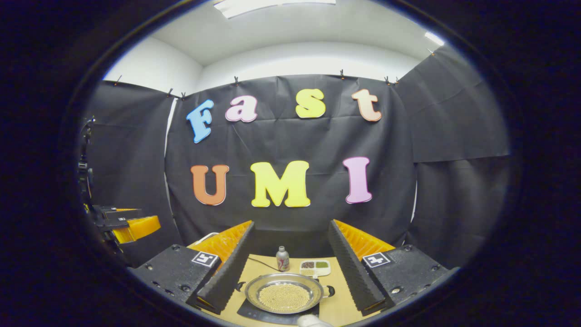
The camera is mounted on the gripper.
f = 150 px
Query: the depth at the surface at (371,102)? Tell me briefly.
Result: 78.2 cm or so.
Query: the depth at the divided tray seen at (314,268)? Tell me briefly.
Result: 57.1 cm or so.
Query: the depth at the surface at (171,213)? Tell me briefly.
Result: 86.4 cm or so.
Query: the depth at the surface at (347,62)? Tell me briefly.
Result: 87.2 cm or so.
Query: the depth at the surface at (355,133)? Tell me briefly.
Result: 78.9 cm or so.
